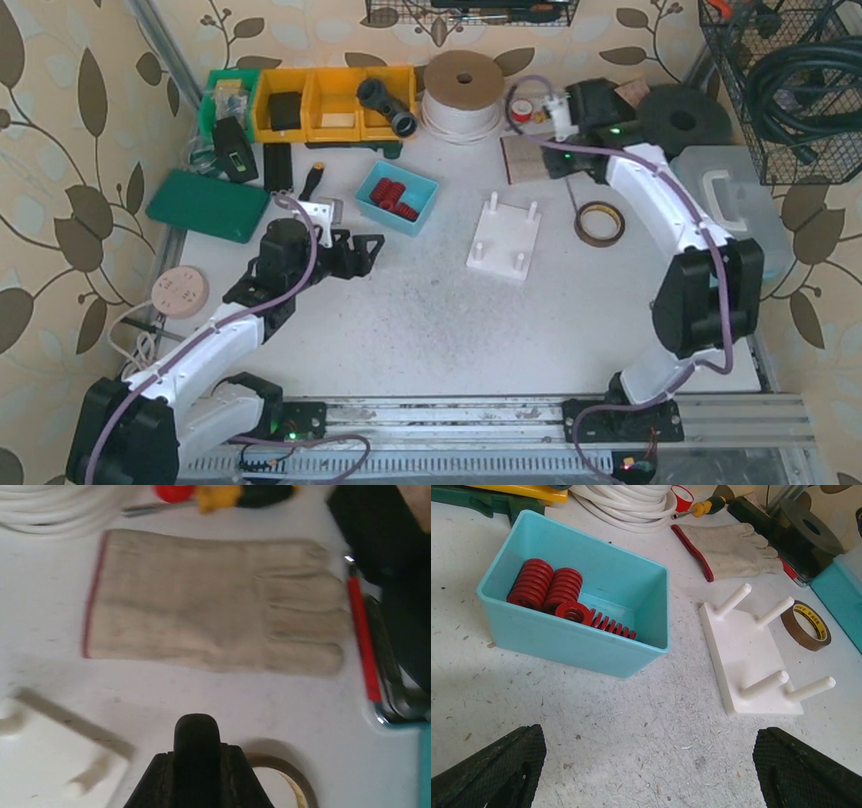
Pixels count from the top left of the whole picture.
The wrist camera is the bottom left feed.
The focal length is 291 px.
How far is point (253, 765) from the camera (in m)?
0.244
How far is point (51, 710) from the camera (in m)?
0.256
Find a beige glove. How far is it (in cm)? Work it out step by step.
Location: (215, 603)
Edges: (90, 595), (349, 611)
Span in the image = sqrt((349 - 90)^2 + (611 - 595)^2) = 259 px
Actual span ≈ 24.6 cm
Distance = focal length * actual span / span in the image = 291 * 24.6 / 259 = 27.6 cm
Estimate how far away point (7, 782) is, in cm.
23.7
